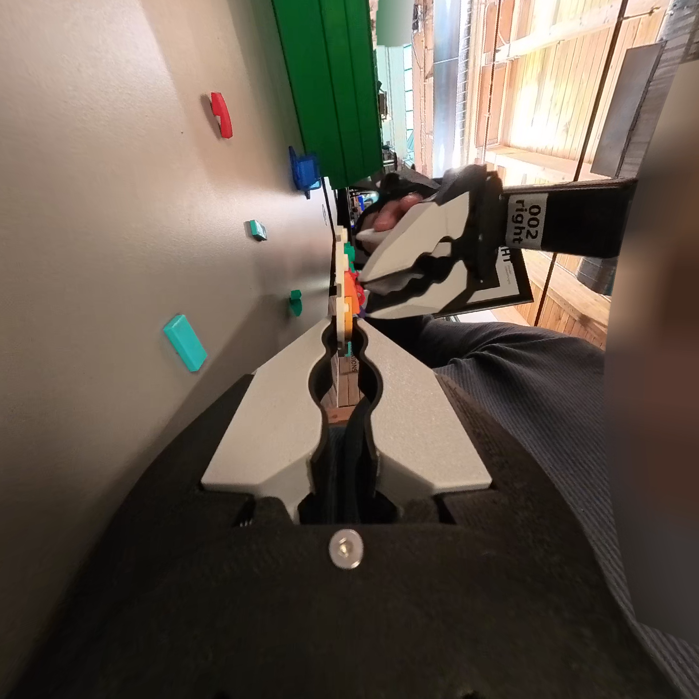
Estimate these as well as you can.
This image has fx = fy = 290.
- Is the spot at pixel (413, 407) more distant from the camera than 14 centimeters? True or false?
- false
- Range to the spot at pixel (193, 197) (centimeters)?
- Its depth is about 10.9 centimeters.
- Please tell me the depth of the spot at pixel (52, 4) as seen from the camera. I need it in centimeters.
- Around 6.4 centimeters.
- Guess how far the spot at pixel (470, 92) is from the lens. I need it in centimeters.
- I'd say 455.3 centimeters.
